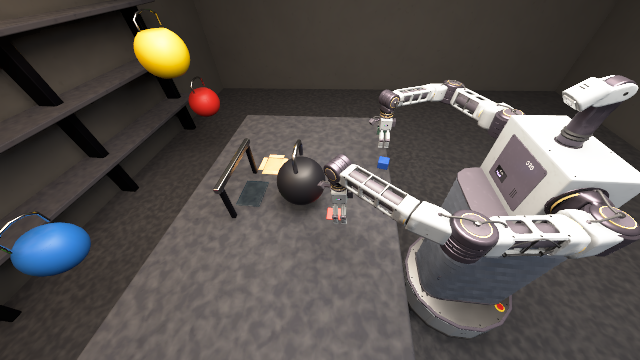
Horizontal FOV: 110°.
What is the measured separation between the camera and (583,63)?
315.3 cm

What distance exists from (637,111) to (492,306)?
326.2 centimetres

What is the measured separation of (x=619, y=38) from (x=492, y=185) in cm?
389.1

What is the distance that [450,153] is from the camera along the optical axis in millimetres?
2601

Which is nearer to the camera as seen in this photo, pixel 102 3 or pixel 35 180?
pixel 35 180

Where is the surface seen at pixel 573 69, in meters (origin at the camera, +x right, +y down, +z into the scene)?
(3.713, -1.618, 3.292)

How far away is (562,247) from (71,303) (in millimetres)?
2686

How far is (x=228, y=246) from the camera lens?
1.004 metres

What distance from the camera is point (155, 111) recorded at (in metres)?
2.662

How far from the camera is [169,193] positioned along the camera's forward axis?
2341 mm

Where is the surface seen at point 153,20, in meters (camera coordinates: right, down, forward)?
(-1.992, -1.908, 2.689)

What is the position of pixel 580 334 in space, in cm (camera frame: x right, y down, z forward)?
(156.8, 93.0, 135.3)

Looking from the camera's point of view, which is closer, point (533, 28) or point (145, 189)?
point (145, 189)

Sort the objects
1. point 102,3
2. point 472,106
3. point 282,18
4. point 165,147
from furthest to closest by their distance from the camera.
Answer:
1. point 282,18
2. point 165,147
3. point 102,3
4. point 472,106

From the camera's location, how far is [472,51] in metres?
3.340

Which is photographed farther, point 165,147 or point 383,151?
point 165,147

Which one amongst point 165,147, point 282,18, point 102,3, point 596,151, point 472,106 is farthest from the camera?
point 282,18

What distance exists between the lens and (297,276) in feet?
2.941

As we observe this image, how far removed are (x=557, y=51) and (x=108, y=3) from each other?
5.428m

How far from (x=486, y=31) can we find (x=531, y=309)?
3514 mm

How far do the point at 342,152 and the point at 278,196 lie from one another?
20.26 inches

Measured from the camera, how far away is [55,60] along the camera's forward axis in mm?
1826

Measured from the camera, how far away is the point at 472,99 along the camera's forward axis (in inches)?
41.90
